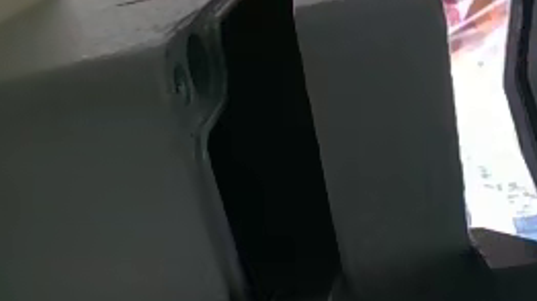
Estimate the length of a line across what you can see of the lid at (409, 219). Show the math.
True span ≈ 1.4 cm
Edge pixels: (337, 231), (465, 211)
Span in pixels = sqrt((465 - 337)^2 + (231 - 211)^2) = 130 px
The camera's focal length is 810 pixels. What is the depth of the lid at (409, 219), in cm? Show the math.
Depth = focal length * true span / span in pixels = 810 * 1.4 / 130 = 8.7 cm
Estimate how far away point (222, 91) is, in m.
0.09
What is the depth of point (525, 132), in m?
0.14
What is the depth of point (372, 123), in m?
0.09
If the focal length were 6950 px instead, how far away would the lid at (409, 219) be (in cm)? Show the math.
Depth = focal length * true span / span in pixels = 6950 * 1.4 / 130 = 74.8 cm
